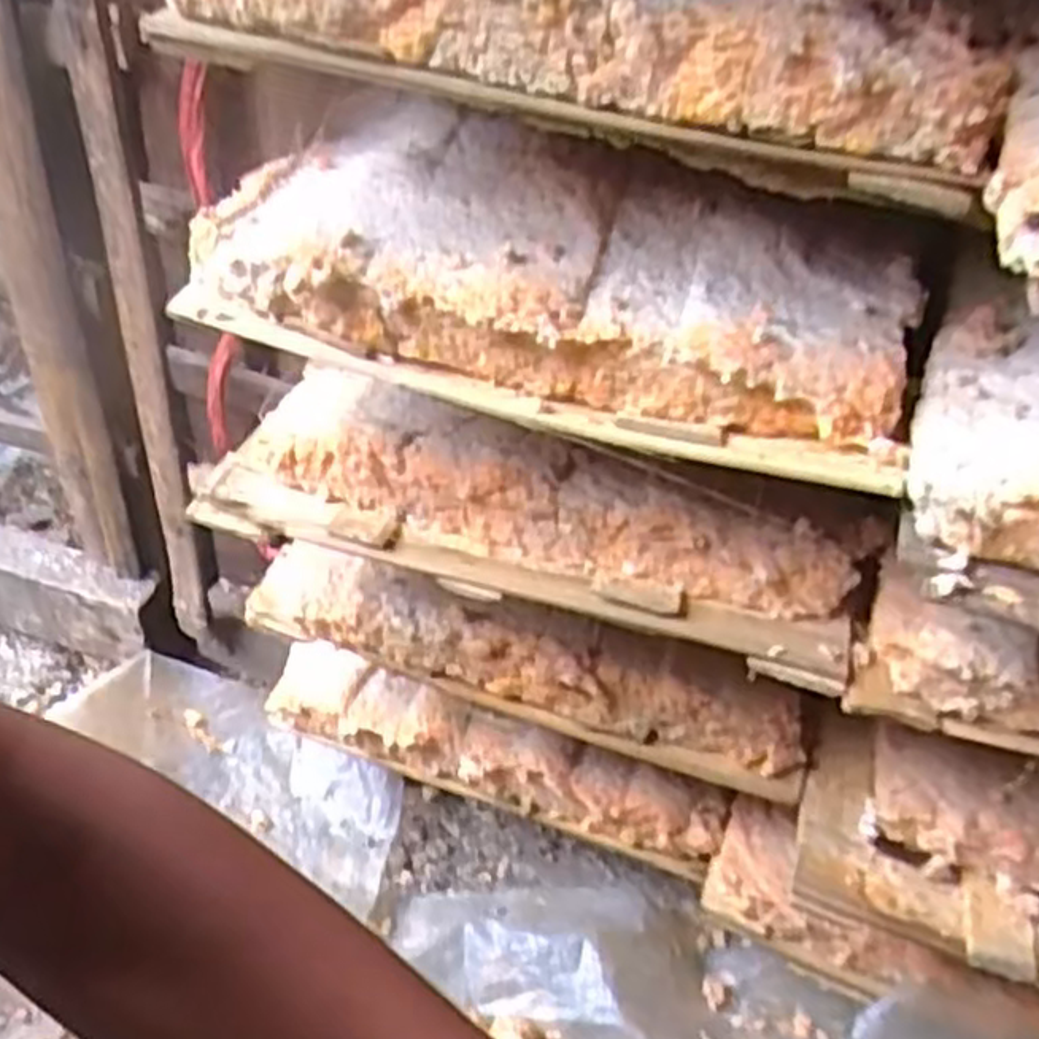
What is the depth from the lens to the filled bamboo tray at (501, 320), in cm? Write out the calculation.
Edge pixels: (189, 224), (905, 402)
Actual size across the line of sight ≈ 24.0 cm
Size in the image = √((905 - 189)² + (402 - 224)²) = 738 px
Focal length ≈ 1060 px
Depth = focal length · actual size / size in the image = 1060 · 24.0 / 738 = 34.5 cm
